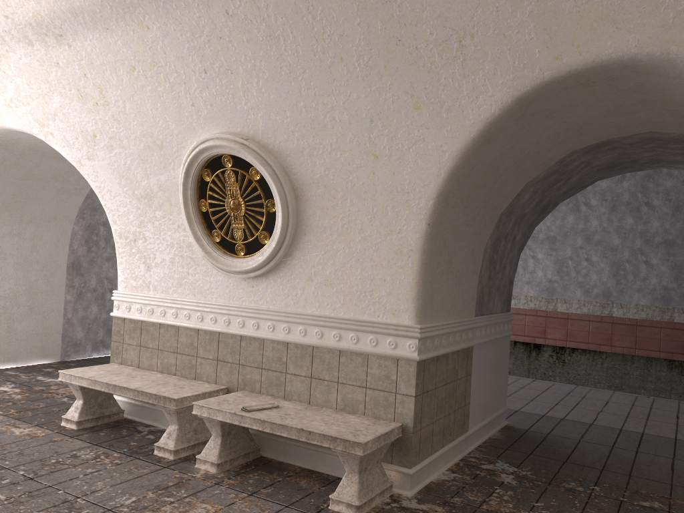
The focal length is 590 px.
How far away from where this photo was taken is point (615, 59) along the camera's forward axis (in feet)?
10.6

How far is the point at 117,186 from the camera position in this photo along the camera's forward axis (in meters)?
5.73

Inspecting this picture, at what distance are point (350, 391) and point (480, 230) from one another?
69.8 inches

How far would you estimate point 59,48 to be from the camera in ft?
16.6

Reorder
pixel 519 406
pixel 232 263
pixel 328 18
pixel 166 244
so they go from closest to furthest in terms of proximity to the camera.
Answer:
pixel 328 18
pixel 232 263
pixel 166 244
pixel 519 406

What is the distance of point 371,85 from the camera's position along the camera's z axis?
157 inches

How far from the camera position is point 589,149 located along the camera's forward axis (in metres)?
5.11

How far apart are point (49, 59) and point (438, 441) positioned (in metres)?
4.66

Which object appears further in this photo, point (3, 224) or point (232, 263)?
point (3, 224)

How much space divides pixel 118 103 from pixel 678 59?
429 cm

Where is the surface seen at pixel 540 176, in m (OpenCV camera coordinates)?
(1.76, -0.71, 5.25)

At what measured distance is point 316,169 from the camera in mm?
4522

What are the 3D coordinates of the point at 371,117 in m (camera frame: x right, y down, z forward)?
(0.20, -0.96, 4.11)

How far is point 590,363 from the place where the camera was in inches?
447

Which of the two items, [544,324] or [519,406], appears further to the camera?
[544,324]

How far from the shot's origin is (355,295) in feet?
15.0

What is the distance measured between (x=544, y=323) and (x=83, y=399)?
353 inches

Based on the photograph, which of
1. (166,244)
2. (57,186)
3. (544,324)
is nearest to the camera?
(166,244)

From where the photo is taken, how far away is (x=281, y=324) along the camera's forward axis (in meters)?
4.92

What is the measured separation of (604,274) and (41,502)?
1013 centimetres

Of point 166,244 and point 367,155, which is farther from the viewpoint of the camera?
point 166,244

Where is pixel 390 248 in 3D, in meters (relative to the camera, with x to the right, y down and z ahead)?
(0.36, -0.06, 4.38)

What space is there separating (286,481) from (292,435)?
54 centimetres
